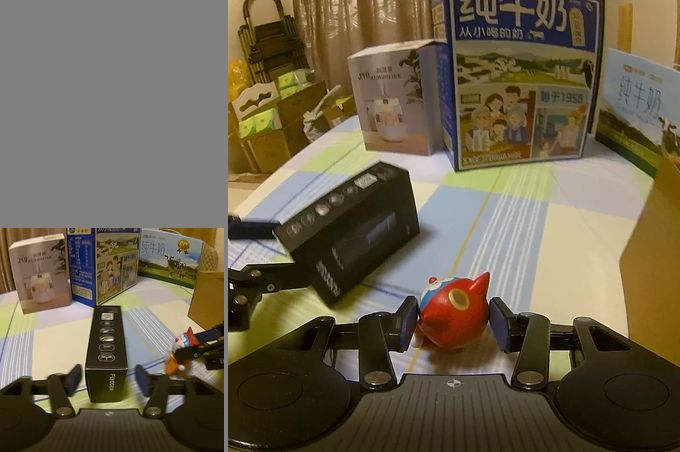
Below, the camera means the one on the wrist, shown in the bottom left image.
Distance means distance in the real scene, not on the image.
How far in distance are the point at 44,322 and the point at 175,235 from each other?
524 millimetres

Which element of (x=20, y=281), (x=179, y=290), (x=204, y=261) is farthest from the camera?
(x=204, y=261)

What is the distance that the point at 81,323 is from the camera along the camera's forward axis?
0.335 metres

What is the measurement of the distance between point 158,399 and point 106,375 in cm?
8.1

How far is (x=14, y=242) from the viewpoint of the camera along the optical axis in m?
0.870

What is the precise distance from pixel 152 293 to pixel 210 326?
221mm

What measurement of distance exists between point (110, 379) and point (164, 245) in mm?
538

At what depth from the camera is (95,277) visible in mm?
329

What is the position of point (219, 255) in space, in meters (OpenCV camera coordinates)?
(0.718, -0.544, 0.706)

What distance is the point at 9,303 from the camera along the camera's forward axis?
399 millimetres

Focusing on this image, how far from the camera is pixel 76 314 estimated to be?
1.176 ft

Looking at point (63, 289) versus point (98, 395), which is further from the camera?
point (63, 289)

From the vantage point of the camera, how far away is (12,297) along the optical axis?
0.425 metres

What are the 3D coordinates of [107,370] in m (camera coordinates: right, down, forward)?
(-0.005, 0.028, 0.141)

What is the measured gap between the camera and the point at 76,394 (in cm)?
20.9

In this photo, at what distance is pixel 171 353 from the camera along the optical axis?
0.228m

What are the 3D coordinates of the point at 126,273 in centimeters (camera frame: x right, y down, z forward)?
(4.6, -20.0, 43.1)

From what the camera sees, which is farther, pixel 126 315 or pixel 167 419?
pixel 126 315

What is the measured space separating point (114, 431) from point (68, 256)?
15.25 inches

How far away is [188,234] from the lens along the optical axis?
0.596 meters

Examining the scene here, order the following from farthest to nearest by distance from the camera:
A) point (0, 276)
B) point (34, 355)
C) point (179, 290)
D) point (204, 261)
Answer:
point (0, 276), point (204, 261), point (179, 290), point (34, 355)

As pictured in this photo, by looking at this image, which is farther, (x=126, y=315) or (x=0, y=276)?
(x=0, y=276)

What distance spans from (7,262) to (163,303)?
50.37 inches
